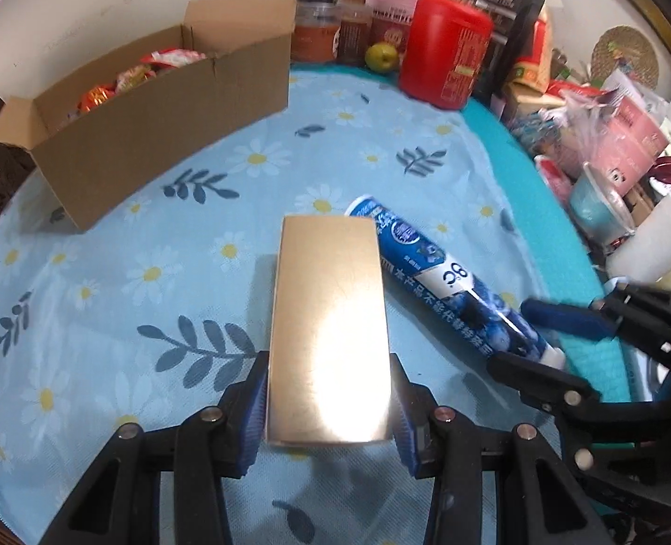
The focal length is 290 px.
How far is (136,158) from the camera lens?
16.3cm

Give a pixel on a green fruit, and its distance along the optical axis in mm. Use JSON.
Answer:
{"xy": [380, 56], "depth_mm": 338}

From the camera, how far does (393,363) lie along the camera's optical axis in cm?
9.5

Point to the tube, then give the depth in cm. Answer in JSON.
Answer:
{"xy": [443, 281], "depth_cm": 13.4}

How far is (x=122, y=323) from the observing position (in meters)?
0.124

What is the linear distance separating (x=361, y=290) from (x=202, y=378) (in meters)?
0.085

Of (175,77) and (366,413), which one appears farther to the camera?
(175,77)

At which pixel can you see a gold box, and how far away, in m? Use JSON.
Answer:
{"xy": [329, 324], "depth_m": 0.096}

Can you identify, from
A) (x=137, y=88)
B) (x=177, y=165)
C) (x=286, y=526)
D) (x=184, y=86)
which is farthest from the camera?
(x=177, y=165)

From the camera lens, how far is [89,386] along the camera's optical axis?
0.335 feet

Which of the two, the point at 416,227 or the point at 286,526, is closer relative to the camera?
the point at 286,526

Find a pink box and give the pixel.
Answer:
[626, 122]

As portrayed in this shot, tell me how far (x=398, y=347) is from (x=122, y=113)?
22.3 centimetres

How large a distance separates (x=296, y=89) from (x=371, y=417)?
343 mm

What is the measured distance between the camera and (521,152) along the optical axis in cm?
28.0

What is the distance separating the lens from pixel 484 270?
0.173 meters

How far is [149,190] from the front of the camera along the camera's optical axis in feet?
0.595

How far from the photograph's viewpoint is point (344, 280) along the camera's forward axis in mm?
104

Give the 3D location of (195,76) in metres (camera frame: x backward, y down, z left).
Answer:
(-0.153, -0.143, 0.098)

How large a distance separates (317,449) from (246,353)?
5.6 cm

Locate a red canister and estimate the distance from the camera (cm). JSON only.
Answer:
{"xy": [443, 52], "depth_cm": 24.8}

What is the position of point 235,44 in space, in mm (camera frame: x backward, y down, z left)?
(-237, -262, 110)
